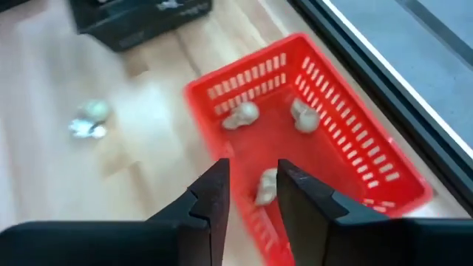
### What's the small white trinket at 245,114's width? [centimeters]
2 centimeters.

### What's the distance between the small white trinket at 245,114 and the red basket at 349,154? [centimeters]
9 centimeters.

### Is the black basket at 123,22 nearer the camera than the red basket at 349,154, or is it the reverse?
The red basket.

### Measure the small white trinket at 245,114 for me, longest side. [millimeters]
36 millimeters.

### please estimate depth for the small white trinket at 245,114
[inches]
9 inches.

